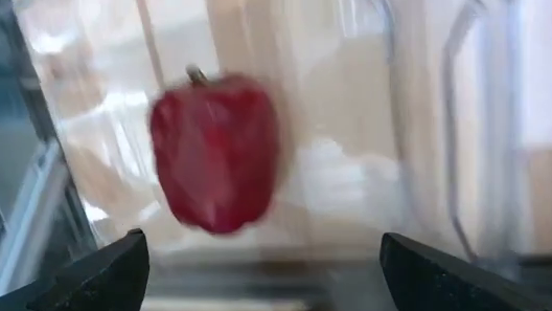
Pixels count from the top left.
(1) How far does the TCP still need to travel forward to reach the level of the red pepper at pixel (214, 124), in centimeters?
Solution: 4.9 cm.
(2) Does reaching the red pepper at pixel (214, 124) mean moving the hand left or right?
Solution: Left.
